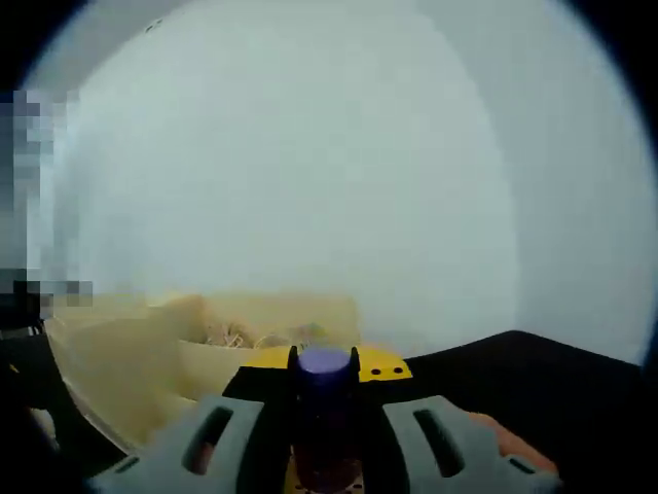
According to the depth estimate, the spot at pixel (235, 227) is 33.5 centimetres from the camera.
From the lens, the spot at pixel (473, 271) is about 33.3 centimetres away.
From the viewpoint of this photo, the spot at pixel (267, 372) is 7.5 centimetres away.
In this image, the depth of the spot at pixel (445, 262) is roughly 33.4 centimetres.
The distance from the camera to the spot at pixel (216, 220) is 33.6 centimetres.
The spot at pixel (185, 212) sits 33.6 centimetres from the camera.
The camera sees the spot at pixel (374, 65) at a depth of 35.4 centimetres.
